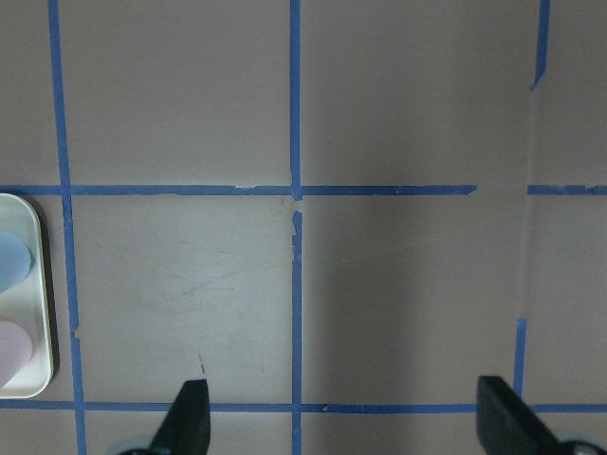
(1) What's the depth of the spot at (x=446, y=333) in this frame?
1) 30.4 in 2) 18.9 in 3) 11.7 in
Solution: 2
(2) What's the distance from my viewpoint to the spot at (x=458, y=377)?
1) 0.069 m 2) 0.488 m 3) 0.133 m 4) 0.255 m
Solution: 2
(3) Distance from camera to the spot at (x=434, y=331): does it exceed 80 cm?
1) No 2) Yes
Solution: 1
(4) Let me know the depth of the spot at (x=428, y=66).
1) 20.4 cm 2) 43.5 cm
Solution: 2
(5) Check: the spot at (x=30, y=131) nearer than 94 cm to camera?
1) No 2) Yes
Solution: 2
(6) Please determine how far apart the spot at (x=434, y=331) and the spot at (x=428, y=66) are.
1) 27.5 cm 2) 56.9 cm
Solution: 1
